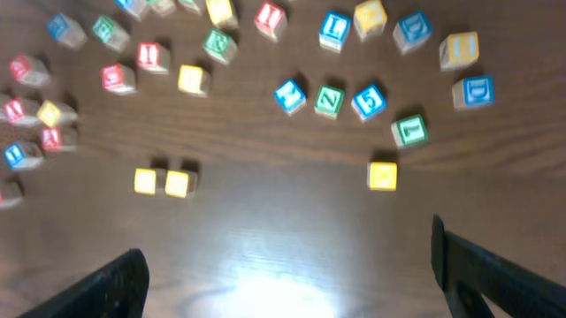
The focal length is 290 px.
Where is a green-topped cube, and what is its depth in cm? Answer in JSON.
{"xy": [331, 95], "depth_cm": 35.3}
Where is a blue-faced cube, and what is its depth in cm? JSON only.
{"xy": [334, 30], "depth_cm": 35.1}
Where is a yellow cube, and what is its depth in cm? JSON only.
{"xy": [382, 170], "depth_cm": 34.3}
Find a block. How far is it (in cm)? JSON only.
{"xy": [458, 49], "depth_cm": 32.9}
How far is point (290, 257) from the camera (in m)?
0.393
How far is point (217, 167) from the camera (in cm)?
40.9
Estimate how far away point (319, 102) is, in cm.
35.5
